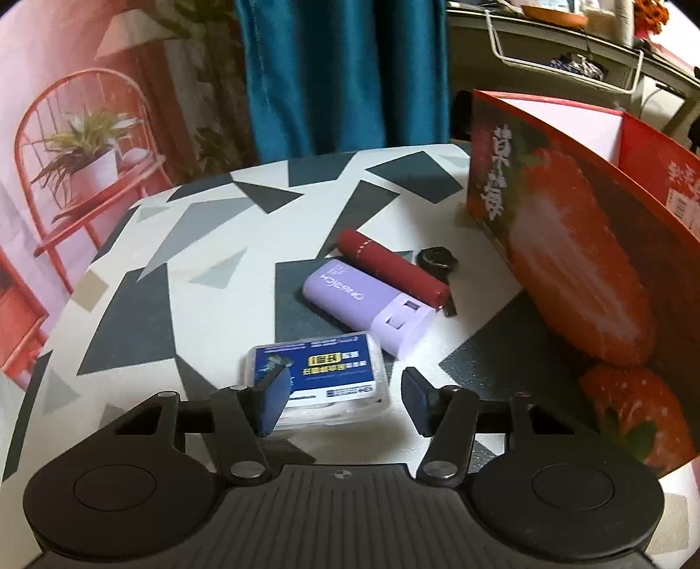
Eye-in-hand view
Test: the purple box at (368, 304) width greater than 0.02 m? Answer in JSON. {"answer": true}
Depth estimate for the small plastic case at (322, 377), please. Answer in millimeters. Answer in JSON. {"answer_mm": 172}
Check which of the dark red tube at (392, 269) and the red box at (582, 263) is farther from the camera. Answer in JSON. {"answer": "dark red tube"}
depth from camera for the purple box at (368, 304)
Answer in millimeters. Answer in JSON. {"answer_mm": 211}
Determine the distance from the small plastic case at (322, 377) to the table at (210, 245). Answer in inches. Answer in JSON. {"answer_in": 8.8}
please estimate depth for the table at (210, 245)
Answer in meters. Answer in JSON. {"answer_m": 0.326}
